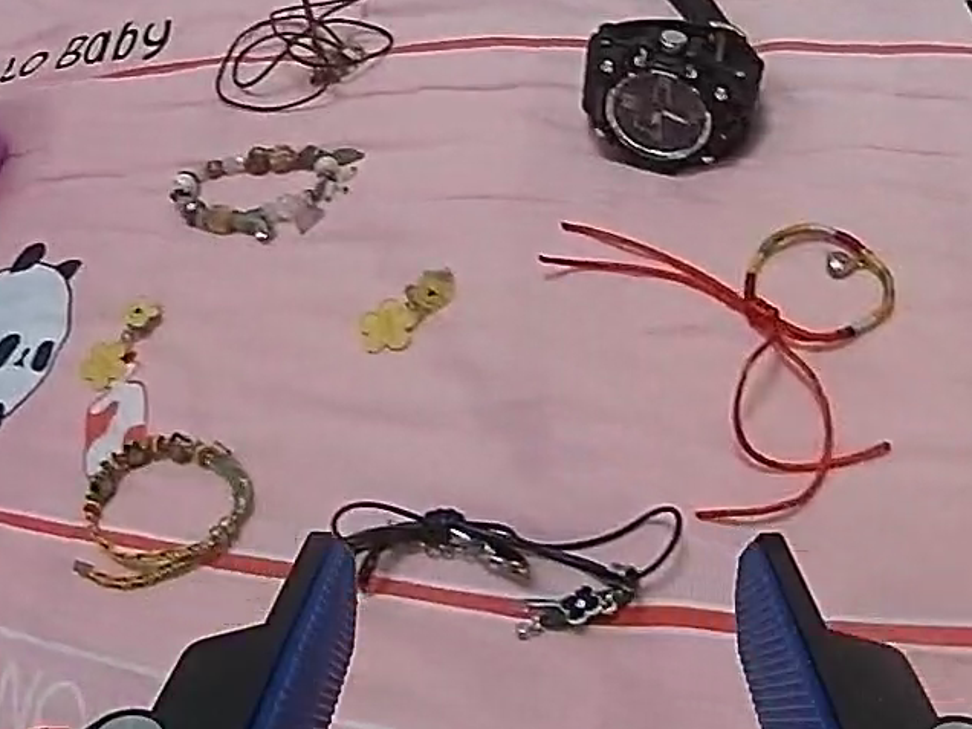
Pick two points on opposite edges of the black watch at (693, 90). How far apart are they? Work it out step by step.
Actual span ≈ 6.8 cm
Endpoints: (604, 25), (752, 133)
Span in pixels = √((752 − 604)² + (133 − 25)²) = 183 px
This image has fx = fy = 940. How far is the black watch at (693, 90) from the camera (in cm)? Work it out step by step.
Depth = focal length × actual span ÷ span in pixels = 940 × 6.8 ÷ 183 = 34.9 cm
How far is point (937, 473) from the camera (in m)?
0.24
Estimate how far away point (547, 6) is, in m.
0.41
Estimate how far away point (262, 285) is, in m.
0.34
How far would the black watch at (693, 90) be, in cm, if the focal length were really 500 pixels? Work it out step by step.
Depth = focal length × actual span ÷ span in pixels = 500 × 6.8 ÷ 183 = 18.6 cm
